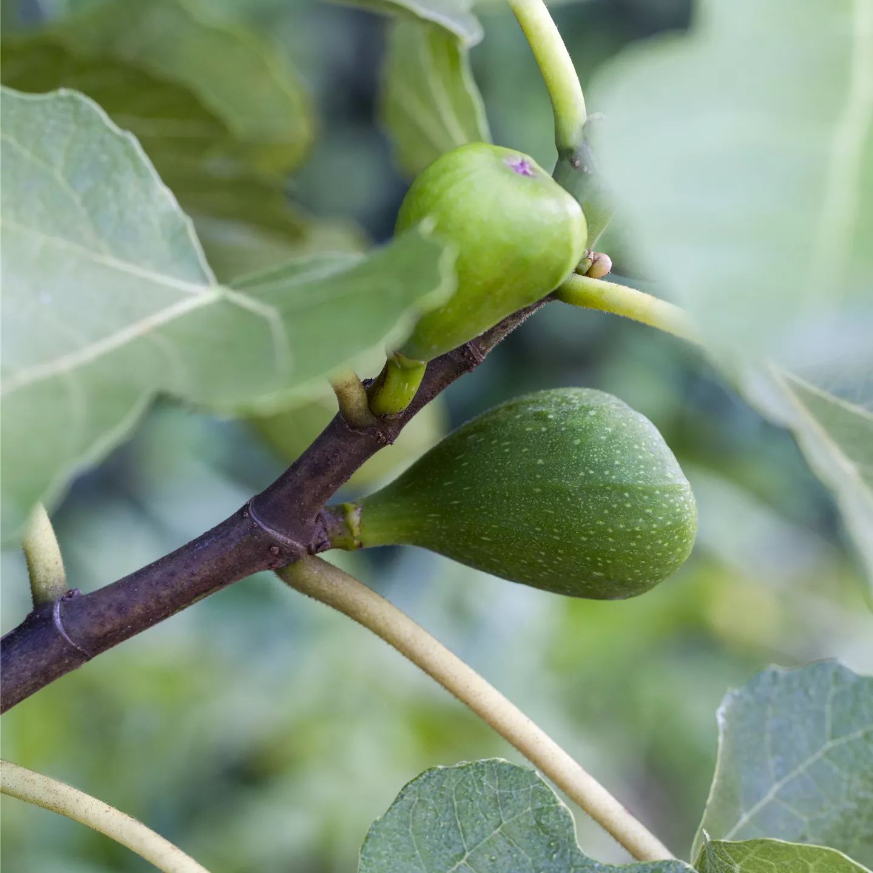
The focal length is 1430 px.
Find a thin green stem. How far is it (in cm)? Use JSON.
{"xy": [476, 698], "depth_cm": 22.2}
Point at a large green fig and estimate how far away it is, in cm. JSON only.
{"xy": [541, 498], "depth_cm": 22.7}
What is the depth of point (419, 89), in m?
0.28
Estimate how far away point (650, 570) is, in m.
0.23
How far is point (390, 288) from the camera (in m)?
0.17
